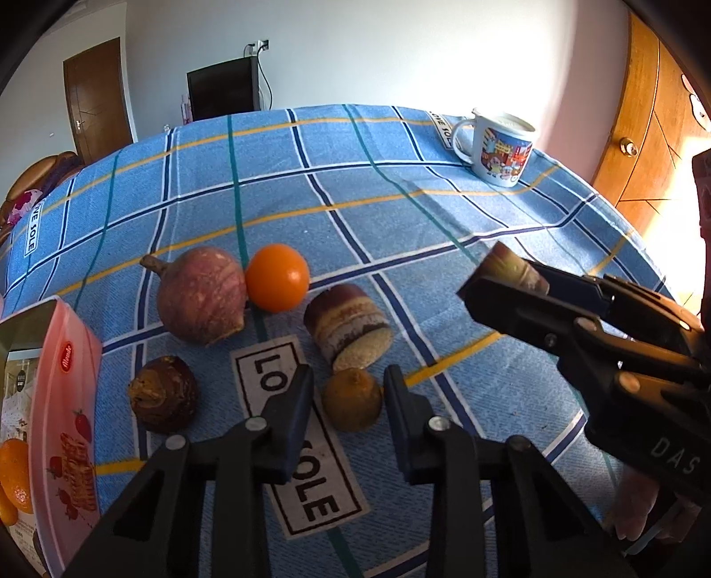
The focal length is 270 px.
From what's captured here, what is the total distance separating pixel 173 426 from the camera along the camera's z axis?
3.67 inches

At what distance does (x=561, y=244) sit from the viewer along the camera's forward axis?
0.231 metres

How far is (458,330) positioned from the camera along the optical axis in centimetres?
14.7

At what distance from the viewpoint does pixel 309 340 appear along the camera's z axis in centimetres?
13.9

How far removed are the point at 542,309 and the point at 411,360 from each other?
2.91 inches

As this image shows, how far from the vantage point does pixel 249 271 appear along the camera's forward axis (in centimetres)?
13.4

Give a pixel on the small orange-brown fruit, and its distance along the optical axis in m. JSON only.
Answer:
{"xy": [352, 399], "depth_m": 0.100}

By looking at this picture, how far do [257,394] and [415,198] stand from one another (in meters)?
0.216

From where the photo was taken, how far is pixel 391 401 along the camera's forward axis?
0.313 ft

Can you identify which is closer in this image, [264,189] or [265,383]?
[265,383]

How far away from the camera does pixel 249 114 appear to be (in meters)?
0.262

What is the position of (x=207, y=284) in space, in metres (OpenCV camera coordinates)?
(-0.061, -0.009, 0.107)

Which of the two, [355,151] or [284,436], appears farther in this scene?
[355,151]

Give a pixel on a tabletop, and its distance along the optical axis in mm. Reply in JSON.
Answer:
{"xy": [400, 214], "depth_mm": 220}

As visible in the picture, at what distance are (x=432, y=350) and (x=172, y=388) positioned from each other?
0.129 m

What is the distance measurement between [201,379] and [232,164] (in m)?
0.229

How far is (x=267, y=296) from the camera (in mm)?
134

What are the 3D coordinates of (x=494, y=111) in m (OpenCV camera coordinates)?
(0.211, -0.278, 0.275)

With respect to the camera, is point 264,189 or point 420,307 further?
point 264,189
